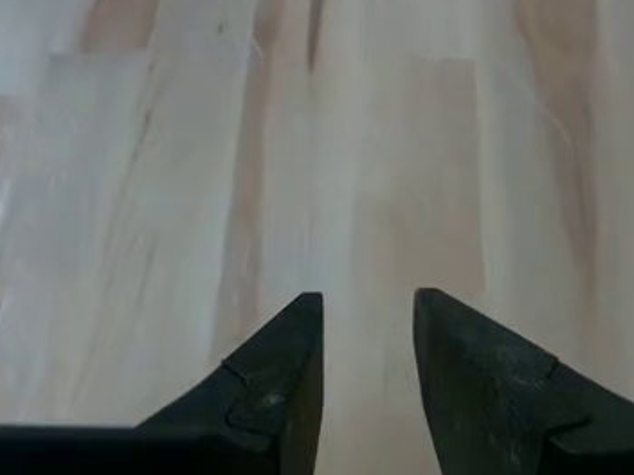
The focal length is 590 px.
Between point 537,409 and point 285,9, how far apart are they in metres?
0.210

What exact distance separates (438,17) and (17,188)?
0.582ft

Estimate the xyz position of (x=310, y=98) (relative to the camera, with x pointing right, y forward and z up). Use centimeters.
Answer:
(-0.2, 22.1, 5.3)

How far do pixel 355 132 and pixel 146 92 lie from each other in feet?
0.284

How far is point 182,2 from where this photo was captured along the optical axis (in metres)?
0.245

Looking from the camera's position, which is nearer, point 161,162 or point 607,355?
point 607,355

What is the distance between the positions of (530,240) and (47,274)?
0.553 feet

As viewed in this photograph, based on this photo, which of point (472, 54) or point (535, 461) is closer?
point (535, 461)

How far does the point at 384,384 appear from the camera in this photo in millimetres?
183

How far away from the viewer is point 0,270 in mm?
212

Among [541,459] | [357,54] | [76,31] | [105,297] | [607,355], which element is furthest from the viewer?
[76,31]

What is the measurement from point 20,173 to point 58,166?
0.052ft

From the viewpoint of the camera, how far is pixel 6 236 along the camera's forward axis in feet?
0.710

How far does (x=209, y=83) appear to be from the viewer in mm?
229

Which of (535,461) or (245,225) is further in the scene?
(245,225)

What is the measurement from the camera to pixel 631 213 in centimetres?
19.1

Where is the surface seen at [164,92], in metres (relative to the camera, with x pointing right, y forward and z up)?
(-0.061, 0.230, 0.058)

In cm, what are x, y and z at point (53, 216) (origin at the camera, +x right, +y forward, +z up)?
(-9.9, 21.7, 0.8)

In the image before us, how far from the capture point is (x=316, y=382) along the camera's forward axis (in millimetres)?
86

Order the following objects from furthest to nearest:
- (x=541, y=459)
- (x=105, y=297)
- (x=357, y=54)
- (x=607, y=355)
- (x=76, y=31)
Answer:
(x=76, y=31), (x=357, y=54), (x=105, y=297), (x=607, y=355), (x=541, y=459)

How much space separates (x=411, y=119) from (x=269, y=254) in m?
0.071

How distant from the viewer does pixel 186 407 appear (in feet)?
0.212

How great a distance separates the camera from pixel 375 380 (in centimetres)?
18.3
